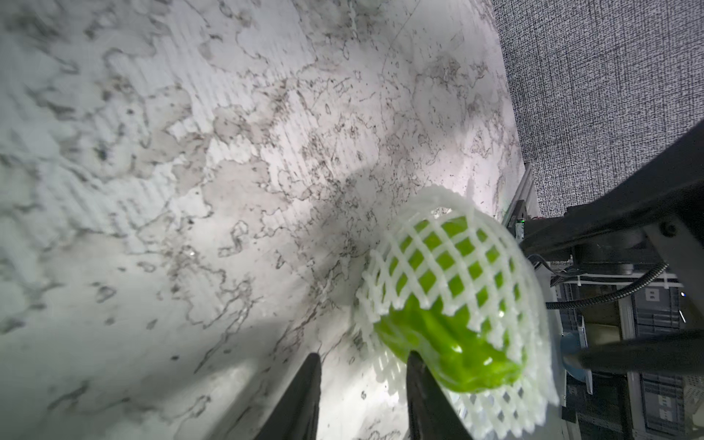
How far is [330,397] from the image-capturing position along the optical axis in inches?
4.55

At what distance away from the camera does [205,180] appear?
0.086 meters

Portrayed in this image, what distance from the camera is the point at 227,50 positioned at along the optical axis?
0.096 metres

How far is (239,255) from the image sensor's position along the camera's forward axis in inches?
3.63

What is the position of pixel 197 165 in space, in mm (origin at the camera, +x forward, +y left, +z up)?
(85, 56, 19)

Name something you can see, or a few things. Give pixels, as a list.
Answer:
- white foam net (457, 248)

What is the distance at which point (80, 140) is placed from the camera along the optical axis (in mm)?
66

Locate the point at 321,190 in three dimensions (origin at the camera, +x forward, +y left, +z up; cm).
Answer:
(12.4, 1.9, 1.6)

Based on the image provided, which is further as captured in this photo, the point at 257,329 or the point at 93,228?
the point at 257,329

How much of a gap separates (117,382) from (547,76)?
71.4 centimetres

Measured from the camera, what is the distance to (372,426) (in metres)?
0.134

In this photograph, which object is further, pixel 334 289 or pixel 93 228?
pixel 334 289

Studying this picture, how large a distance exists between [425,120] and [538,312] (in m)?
0.166

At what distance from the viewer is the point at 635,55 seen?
43.5 centimetres

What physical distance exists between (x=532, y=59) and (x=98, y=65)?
67.9 centimetres

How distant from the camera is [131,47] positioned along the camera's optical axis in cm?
7.5

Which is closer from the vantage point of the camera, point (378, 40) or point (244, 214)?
point (244, 214)

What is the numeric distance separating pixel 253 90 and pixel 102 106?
4.8 centimetres
